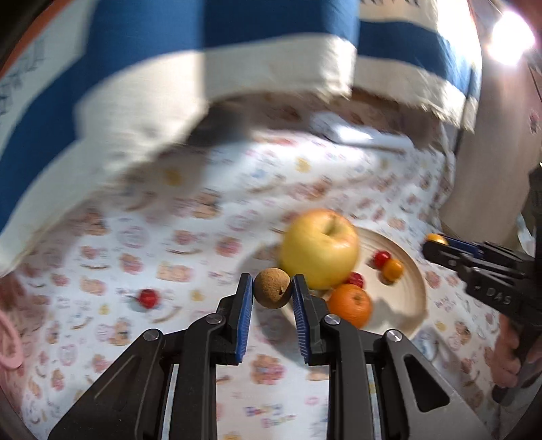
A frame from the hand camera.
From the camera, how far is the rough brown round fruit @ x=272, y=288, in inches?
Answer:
Its depth is about 4 inches.
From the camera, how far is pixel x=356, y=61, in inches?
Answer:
Its depth is about 8 inches.
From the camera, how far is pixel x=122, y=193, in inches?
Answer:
Its depth is about 6 inches.
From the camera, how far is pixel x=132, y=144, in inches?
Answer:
Its depth is about 3 inches.
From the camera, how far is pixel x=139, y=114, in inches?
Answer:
Its depth is about 3 inches.
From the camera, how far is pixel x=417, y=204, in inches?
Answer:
Its depth is about 13 inches.
